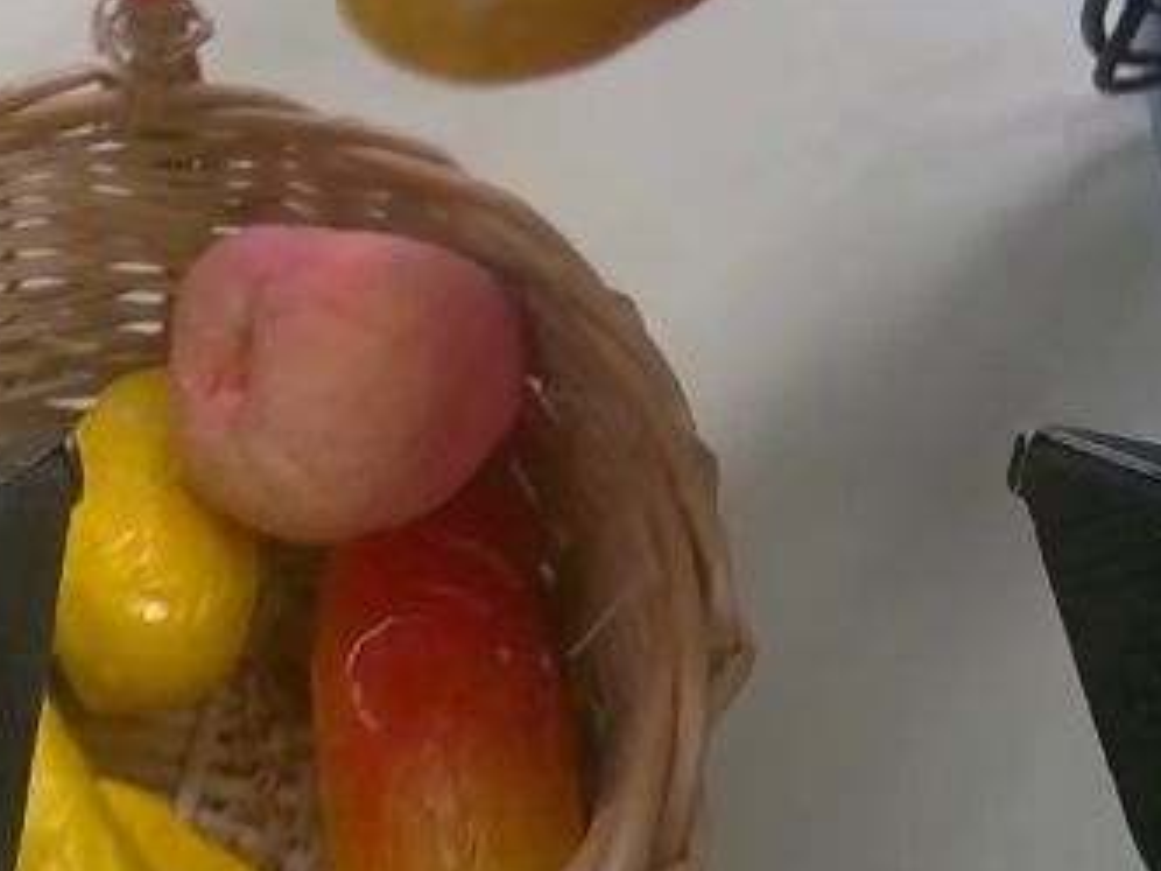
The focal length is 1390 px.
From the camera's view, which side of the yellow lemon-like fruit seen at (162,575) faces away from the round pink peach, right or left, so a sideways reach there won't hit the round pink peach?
left
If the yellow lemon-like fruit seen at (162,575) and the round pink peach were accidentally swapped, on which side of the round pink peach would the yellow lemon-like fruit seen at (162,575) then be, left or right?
right
